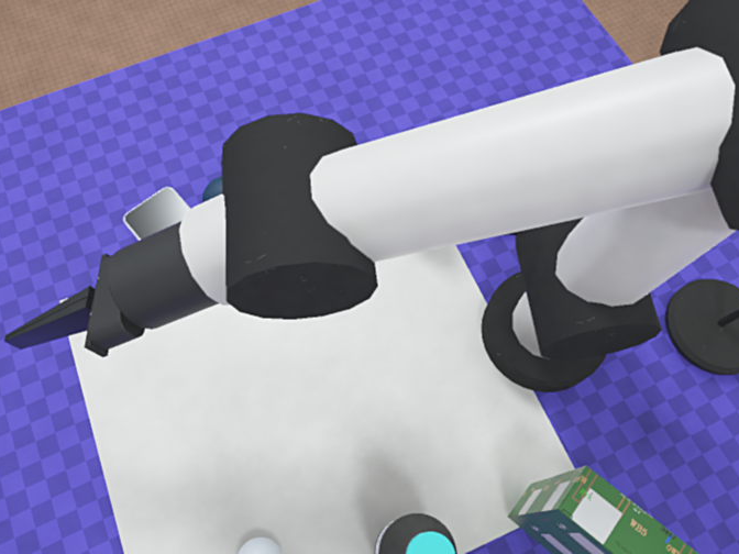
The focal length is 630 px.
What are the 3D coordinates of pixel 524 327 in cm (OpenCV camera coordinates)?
(15.5, 5.0, 63.1)

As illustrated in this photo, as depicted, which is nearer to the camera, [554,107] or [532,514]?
[554,107]

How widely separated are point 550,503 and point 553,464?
0.502 ft

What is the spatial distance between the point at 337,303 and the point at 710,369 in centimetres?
45.8

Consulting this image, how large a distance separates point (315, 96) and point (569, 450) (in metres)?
0.528

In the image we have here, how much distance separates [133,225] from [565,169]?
54.7cm

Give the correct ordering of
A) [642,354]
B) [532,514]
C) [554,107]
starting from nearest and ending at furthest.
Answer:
[554,107]
[532,514]
[642,354]

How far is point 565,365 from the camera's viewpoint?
648mm

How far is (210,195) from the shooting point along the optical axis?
0.699 metres

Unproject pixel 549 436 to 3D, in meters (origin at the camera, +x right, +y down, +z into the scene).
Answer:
(0.187, 0.167, 0.654)

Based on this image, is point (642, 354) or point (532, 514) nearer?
point (532, 514)

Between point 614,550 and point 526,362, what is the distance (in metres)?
0.222

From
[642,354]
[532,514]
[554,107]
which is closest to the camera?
[554,107]

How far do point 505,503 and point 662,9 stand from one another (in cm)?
170.5

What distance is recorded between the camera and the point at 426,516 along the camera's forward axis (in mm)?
489

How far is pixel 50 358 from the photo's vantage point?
0.677 metres

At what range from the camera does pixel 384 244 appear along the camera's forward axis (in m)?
0.393

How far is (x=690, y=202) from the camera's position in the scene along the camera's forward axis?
37.3 centimetres

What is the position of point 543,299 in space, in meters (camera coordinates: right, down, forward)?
(0.149, 0.019, 0.537)

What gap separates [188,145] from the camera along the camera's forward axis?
0.786 metres

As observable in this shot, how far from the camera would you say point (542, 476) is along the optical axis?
0.639 m

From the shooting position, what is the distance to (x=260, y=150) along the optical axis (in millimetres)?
407
